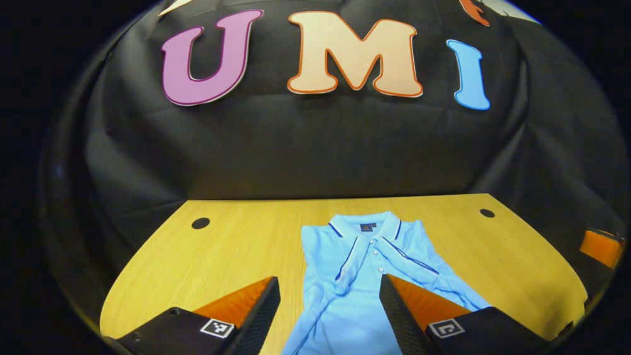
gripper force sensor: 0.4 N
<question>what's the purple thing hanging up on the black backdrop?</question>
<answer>it's a cutout of the letter u.</answer>
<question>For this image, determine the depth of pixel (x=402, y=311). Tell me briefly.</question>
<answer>7.8 centimeters, roughly.</answer>
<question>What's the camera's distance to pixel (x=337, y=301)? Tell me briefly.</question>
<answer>Close to 24.1 centimeters.</answer>
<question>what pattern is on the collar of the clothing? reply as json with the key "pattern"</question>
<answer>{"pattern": "dark stripes along the edge"}</answer>
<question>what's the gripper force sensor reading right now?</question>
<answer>0.4 N</answer>
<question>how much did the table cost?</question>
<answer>i can't tell what the table cost from a photo.</answer>
